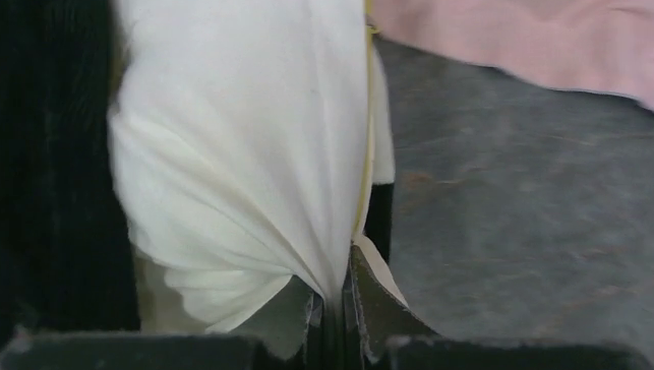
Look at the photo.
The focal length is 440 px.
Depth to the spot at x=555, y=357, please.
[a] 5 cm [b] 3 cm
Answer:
[b]
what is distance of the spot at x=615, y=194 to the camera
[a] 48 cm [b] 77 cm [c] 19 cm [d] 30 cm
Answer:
[d]
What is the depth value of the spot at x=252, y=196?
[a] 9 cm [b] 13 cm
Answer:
[b]
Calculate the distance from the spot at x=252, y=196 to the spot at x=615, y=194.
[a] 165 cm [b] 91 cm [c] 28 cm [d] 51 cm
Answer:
[c]
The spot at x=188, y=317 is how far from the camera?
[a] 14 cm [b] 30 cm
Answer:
[a]
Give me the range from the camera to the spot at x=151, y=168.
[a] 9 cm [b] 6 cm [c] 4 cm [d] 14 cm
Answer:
[d]
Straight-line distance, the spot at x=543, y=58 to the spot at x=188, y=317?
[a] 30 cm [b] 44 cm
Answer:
[a]
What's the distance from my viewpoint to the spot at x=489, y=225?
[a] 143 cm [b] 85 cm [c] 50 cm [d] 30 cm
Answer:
[d]
